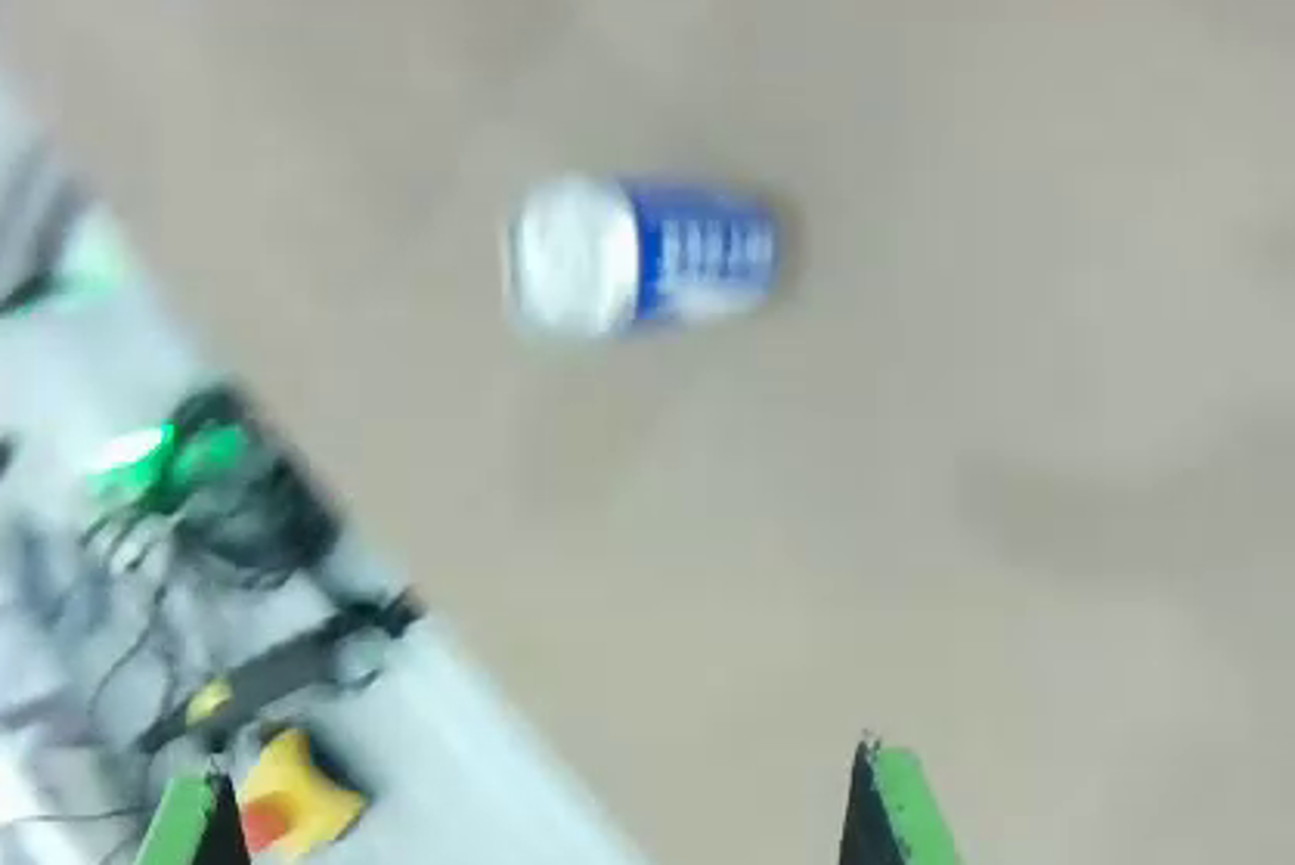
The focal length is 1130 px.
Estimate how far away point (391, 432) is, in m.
0.56
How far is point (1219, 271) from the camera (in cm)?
34.6
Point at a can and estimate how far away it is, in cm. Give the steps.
Position in the image: (614, 255)
Edge pixels: (642, 181), (642, 327)
Span in the image = 327 - 181 = 146 px
Physical span ~ 4.7 cm
Distance from the camera = focal length * physical span / span in the image = 1130 * 4.7 / 146 = 36.4 cm
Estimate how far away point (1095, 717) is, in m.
0.40
